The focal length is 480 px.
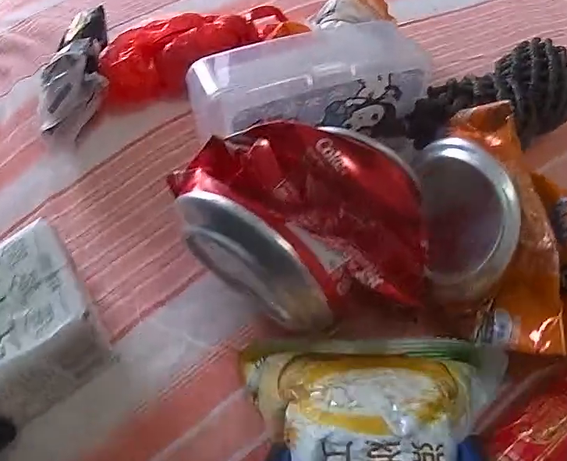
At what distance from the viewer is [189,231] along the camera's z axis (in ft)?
0.477

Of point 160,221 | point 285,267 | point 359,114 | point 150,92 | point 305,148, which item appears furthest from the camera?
point 150,92

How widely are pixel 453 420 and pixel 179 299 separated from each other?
0.370 feet

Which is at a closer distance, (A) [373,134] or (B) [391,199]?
(B) [391,199]

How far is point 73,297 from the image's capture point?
0.139m

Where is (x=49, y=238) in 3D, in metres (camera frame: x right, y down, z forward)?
(-0.080, -0.001, 0.151)

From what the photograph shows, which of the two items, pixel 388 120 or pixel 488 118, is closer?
pixel 488 118

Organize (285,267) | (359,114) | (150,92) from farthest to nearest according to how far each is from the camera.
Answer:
(150,92) > (359,114) > (285,267)

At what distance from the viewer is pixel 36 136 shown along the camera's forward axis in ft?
0.769

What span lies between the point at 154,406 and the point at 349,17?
0.646ft

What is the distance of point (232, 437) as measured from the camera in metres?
0.152

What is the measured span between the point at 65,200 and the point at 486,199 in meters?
0.179

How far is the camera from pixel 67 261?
0.146 metres

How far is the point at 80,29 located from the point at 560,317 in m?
0.265

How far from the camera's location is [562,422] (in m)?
0.126

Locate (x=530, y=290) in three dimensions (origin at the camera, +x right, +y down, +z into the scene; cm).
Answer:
(7.8, 1.7, 13.7)

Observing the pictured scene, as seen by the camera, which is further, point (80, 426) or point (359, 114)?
point (359, 114)

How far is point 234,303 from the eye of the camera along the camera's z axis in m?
0.179

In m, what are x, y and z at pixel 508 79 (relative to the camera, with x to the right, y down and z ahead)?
(0.098, -0.075, 0.197)

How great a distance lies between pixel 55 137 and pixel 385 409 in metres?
0.215

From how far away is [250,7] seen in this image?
0.953 ft

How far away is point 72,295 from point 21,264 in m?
0.026

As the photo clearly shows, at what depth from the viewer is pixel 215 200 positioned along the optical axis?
0.442 ft
